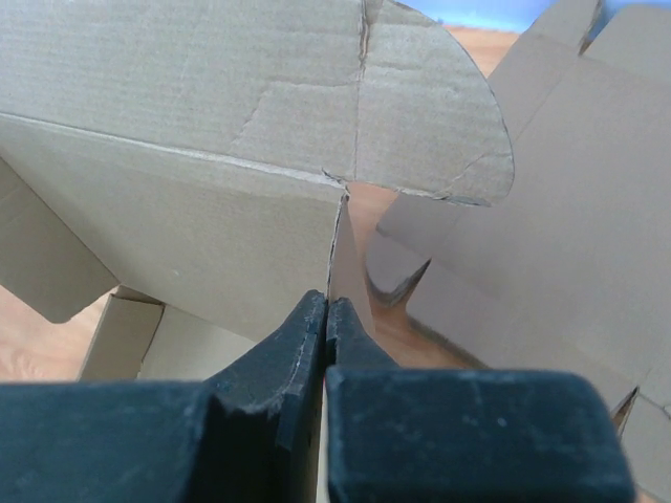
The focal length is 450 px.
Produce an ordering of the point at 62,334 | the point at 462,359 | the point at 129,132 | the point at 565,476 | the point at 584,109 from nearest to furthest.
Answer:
the point at 565,476
the point at 129,132
the point at 462,359
the point at 584,109
the point at 62,334

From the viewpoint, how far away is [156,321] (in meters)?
0.442

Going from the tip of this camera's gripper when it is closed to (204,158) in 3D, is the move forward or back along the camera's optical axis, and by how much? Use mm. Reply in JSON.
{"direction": "forward", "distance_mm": 26}

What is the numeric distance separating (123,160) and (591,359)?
1.097 ft

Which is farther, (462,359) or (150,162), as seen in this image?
(462,359)

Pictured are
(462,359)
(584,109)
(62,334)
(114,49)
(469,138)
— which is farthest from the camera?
(62,334)

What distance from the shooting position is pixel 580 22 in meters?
0.423

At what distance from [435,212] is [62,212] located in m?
0.295

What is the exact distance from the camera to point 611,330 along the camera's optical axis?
0.332 metres

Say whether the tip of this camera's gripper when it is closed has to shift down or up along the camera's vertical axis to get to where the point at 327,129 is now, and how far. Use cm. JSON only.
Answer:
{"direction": "up", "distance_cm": 5.5}

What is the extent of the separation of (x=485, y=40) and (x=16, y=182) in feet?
1.479

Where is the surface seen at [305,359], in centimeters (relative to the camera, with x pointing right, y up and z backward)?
(-0.6, -2.2, -9.1)

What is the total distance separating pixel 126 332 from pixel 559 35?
50.3cm

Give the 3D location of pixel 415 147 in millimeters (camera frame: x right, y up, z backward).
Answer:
(23, 30, -128)

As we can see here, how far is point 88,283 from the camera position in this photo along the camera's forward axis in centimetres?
35.8

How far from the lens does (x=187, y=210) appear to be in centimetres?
21.8

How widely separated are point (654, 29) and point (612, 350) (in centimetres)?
29.3

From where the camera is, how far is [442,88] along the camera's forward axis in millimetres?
118

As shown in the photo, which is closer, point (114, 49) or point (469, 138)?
point (469, 138)

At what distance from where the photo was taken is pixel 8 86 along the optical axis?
8.15 inches

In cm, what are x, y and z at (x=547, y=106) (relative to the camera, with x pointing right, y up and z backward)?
(19.9, 13.6, -41.4)

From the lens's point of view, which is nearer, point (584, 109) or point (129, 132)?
point (129, 132)

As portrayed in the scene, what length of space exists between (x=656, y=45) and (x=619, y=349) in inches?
10.91

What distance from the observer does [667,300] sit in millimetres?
329

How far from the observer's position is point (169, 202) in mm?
220

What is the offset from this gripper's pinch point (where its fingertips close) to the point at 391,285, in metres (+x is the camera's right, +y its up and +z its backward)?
(0.051, -0.012, -0.235)

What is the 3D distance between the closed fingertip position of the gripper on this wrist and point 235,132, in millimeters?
68
